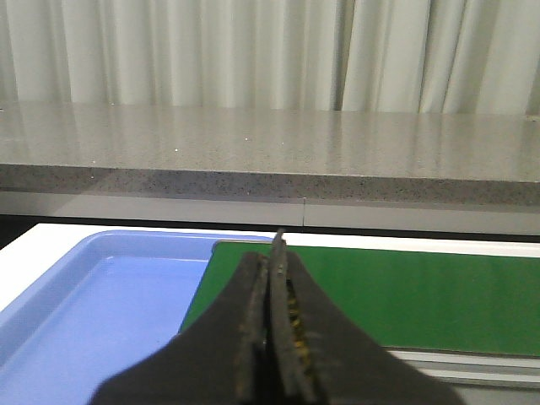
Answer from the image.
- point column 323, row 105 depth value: 1202 millimetres
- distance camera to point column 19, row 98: 1205 millimetres
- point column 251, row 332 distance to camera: 78 millimetres
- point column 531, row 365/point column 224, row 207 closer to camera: Point column 531, row 365
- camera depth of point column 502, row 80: 1170 millimetres
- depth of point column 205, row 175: 615 millimetres
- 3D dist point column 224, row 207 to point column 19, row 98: 908 millimetres
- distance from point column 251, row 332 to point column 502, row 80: 1311 millimetres
